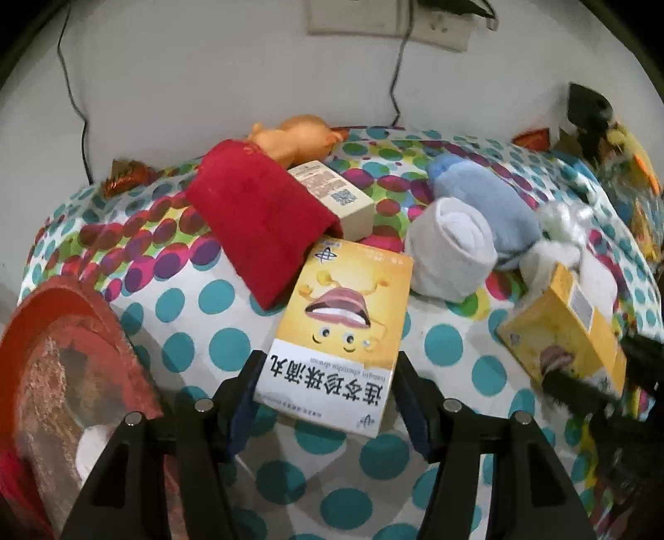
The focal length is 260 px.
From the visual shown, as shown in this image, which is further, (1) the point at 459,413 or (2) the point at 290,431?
(2) the point at 290,431

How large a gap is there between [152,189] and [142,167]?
5.0 cm

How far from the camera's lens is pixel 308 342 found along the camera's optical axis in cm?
10.1

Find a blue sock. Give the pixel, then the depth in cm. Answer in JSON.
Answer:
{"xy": [486, 200], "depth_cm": 13.6}

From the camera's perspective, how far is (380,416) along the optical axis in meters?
0.09

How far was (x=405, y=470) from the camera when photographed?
0.10 m

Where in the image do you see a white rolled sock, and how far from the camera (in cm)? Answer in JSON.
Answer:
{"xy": [452, 249], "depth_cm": 10.8}

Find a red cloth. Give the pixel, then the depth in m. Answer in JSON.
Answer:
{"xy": [257, 216], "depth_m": 0.117}

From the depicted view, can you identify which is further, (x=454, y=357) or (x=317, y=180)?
(x=317, y=180)

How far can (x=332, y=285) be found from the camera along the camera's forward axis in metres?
0.11

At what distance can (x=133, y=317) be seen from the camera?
13.7 cm

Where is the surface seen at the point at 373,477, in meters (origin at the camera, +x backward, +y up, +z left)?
(-0.096, -0.091, -0.022)

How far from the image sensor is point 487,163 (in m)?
0.22

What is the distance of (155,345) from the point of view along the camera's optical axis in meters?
0.13

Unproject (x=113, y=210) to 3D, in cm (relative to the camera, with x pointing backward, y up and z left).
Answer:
(-19.3, 8.1, 22.9)

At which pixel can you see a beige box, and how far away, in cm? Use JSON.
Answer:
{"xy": [332, 200], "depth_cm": 14.1}

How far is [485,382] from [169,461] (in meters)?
0.16

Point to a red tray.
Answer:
(62, 353)

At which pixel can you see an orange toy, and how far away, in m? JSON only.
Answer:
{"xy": [299, 137], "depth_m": 0.169}

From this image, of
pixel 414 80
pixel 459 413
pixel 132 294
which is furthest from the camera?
pixel 414 80

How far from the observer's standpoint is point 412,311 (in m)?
0.14

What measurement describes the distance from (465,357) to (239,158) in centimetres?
16.9

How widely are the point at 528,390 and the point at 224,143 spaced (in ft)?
0.82
